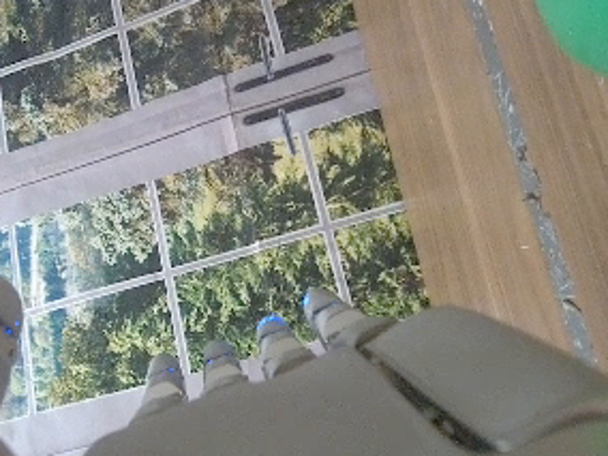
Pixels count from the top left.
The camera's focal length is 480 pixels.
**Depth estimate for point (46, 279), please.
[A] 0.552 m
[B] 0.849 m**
[A]

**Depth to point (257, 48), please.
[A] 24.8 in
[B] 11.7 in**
[A]

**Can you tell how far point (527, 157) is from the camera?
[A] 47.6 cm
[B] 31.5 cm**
[B]

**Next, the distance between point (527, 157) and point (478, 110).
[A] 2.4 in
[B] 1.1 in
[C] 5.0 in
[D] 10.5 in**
[A]

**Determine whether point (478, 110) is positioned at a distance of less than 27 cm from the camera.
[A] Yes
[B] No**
[B]

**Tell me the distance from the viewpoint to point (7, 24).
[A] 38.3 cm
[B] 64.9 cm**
[B]

